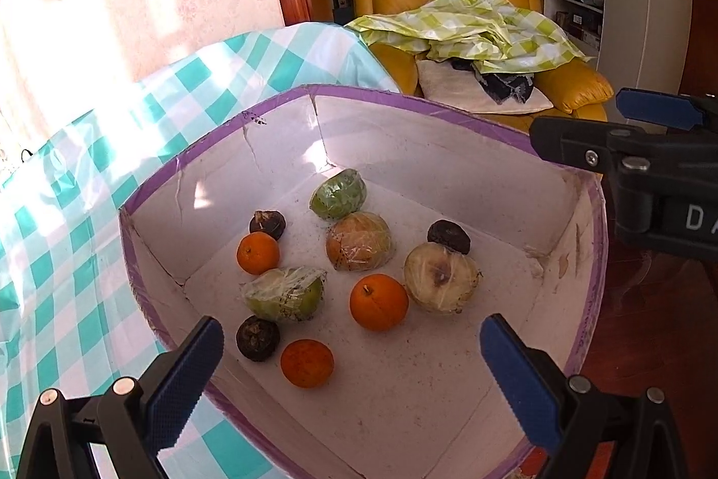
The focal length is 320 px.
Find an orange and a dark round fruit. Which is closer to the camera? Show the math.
Orange: pixel (378, 302), depth ≈ 22.4 cm
Dark round fruit: pixel (443, 233), depth ≈ 26.8 cm
Depths: 22.4 < 26.8
Closer to the camera: orange
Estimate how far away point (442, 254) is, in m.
0.246
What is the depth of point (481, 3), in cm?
88.6
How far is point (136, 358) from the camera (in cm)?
24.3
